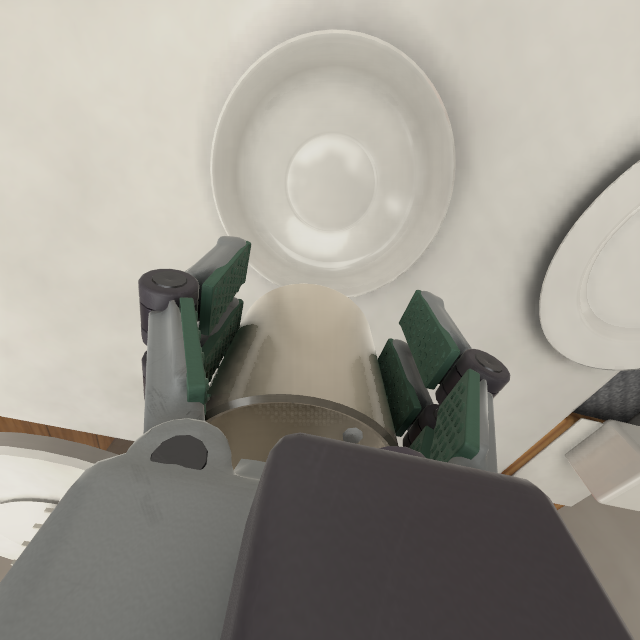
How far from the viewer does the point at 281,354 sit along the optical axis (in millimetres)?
106

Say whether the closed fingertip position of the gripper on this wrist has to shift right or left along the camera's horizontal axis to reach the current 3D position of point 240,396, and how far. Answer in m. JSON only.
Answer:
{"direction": "left", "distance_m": 0.026}

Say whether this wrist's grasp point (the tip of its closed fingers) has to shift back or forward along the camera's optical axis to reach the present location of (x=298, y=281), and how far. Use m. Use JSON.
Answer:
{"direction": "forward", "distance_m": 0.133}

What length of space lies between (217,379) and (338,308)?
0.213 feet

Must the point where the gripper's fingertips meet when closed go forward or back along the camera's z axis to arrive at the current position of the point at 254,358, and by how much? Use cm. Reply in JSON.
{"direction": "back", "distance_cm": 2.8}

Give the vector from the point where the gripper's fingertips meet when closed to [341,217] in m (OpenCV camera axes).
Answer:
(0.019, -0.095, 0.128)

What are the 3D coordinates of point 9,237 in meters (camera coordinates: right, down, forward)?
(-0.312, -0.083, 0.292)

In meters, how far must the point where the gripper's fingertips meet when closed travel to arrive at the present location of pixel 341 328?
0.01

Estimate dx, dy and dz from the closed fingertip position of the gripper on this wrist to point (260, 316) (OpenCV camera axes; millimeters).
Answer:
(-29, -4, 1)

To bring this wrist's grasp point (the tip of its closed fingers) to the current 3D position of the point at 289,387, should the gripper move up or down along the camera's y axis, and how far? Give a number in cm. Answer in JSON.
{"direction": "down", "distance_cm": 1.9}

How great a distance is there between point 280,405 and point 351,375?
0.292 feet

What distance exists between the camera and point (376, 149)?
0.23 meters

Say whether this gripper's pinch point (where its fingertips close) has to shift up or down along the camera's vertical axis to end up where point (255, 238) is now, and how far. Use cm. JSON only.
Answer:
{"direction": "up", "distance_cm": 7.4}

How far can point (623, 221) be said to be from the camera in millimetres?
255

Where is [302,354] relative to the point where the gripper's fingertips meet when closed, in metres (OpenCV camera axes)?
(-0.007, 0.011, -0.030)

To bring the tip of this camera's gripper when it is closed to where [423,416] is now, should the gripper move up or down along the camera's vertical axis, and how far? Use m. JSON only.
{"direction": "down", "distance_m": 0.036}

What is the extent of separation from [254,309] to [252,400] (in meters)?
0.07

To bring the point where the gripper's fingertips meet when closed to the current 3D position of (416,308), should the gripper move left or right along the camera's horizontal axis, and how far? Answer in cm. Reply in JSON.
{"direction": "right", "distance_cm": 4.4}

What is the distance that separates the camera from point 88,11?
20.1 cm

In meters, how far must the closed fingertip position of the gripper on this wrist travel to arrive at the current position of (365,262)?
0.15
